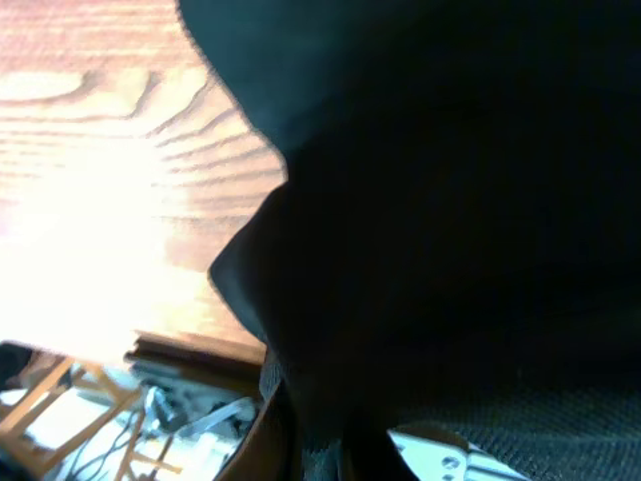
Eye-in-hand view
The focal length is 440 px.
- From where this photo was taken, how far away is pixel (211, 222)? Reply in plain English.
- I'd estimate 23.5 centimetres.
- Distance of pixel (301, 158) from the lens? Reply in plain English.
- Around 18.5 centimetres.
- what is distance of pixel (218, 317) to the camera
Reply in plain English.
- Pixel (218, 317) sits about 28.7 centimetres away.
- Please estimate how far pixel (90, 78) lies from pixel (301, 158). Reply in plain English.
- Around 11.0 centimetres.
